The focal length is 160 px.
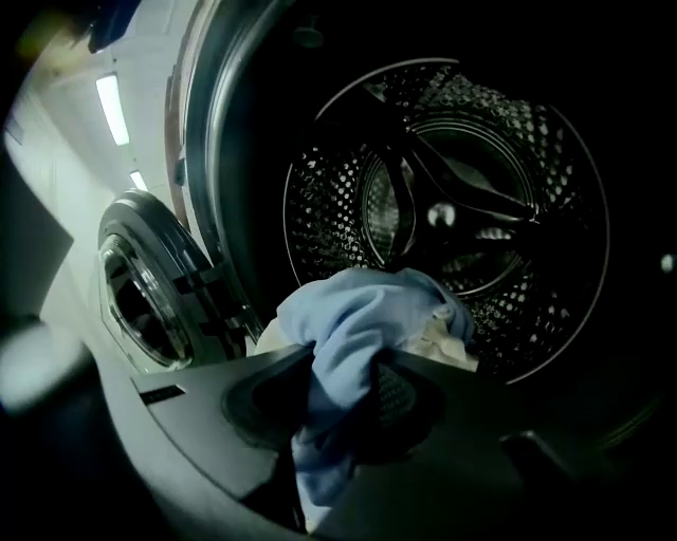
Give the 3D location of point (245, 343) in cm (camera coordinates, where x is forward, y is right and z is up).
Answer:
(26.0, -17.6, -14.3)

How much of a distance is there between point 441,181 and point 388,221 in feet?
0.648

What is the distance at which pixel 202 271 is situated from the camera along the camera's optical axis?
18.1 cm

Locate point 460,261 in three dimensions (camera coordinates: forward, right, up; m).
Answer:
(0.388, 0.343, 0.019)

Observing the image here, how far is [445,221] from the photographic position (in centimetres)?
38.2

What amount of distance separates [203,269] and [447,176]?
0.524m

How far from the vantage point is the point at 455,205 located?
0.346 meters

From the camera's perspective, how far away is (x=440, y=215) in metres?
0.385

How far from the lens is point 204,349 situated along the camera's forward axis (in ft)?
0.692

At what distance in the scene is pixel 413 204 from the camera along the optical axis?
0.414 m

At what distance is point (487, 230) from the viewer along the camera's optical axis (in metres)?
0.313

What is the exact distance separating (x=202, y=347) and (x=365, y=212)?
1.806 ft

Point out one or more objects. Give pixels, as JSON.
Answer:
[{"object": "cream cloth", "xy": [445, 339]}, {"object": "open door", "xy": [142, 296]}, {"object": "light blue cloth", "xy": [354, 316]}]

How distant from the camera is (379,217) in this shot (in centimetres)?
50.3
